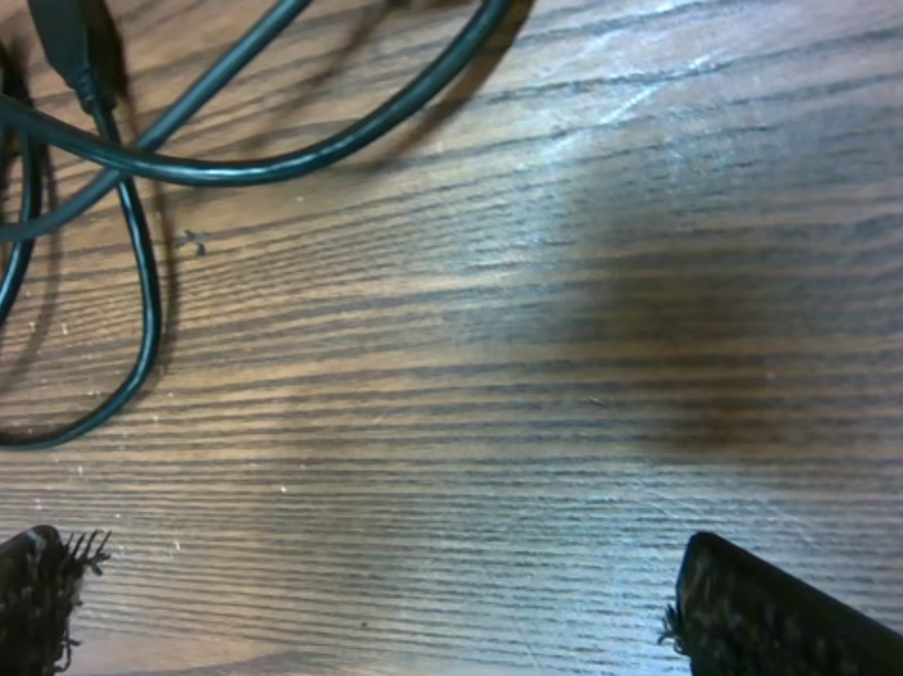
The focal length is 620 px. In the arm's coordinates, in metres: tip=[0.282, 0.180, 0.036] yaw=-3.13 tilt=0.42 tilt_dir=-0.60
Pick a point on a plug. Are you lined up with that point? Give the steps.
Plug: at (91, 53)
Where the gripper would land: (457, 454)
Gap right in the image ~ -0.093 m
Gap up in the image ~ 0.092 m
Image right, in the arm's axes = (cos(yaw), sin(yaw)) = (cos(-3.13), sin(-3.13)) = (-1.000, -0.012)
Image up, in the arm's axes = (-sin(yaw), cos(yaw)) = (0.012, -1.000)
Move = gap right * image right + gap up * image up = -0.093 * (-1.000, -0.012) + 0.092 * (0.012, -1.000) = (0.094, -0.091) m
New position = tip + move = (0.282, 0.180) + (0.094, -0.091) = (0.376, 0.089) m
Length of the move = sqrt(0.094**2 + (-0.091)**2) = 0.131 m
Lined up (within 0.02 m)? 0.131 >= 0.02, so no
